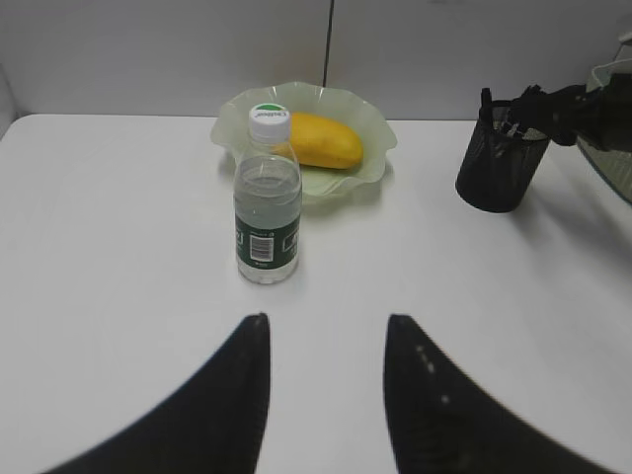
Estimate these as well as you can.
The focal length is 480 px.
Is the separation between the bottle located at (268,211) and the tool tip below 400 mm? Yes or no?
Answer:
Yes.
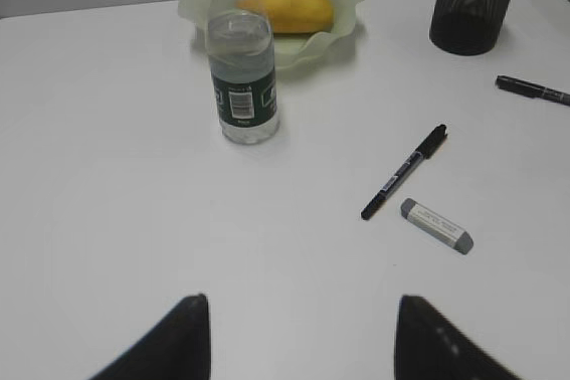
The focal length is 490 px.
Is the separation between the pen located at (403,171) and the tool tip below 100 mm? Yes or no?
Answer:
No.
